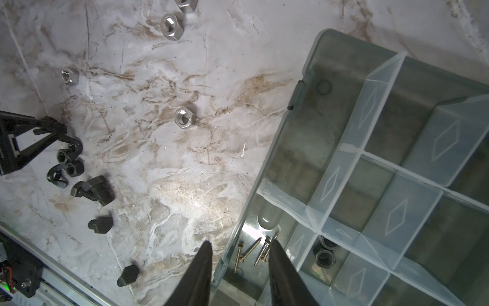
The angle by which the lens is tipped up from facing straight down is 13°.
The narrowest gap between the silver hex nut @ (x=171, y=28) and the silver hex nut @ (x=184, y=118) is 8.1 cm.
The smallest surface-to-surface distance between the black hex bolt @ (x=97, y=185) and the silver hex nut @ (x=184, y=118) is 14.6 cm.
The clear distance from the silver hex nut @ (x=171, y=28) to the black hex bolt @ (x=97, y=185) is 20.5 cm.
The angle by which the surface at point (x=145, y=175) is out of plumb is 90°.
